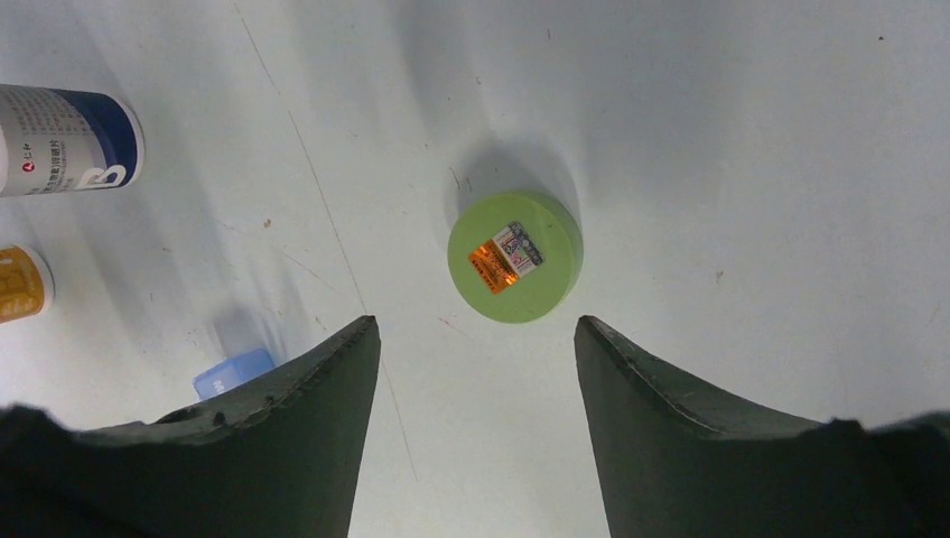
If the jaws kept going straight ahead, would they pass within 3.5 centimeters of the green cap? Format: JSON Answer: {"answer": true}
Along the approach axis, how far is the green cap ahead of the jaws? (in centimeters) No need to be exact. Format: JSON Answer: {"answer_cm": 3}
